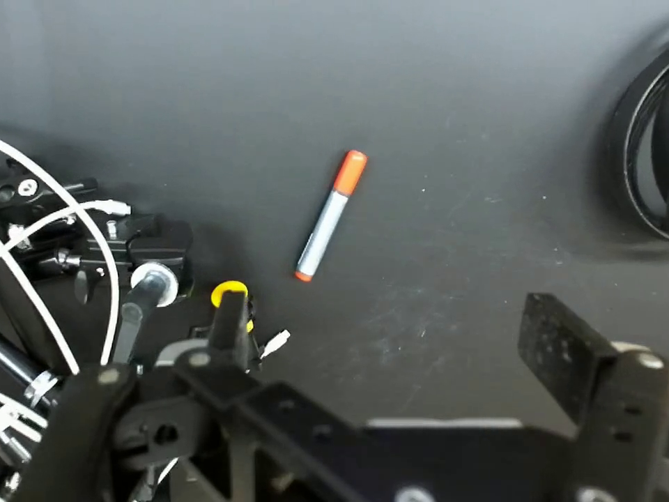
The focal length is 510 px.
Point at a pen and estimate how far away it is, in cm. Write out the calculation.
Location: (329, 219)
Edges: (301, 280), (359, 151)
Apparent size = √((359 - 301)² + (280 - 151)²) = 141 px
Actual size ≈ 13.5 cm
Distance = focal length · actual size / apparent size = 510 · 13.5 / 141 = 48.8 cm
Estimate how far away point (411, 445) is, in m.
0.092
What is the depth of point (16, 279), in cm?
38.6
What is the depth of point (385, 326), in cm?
54.1
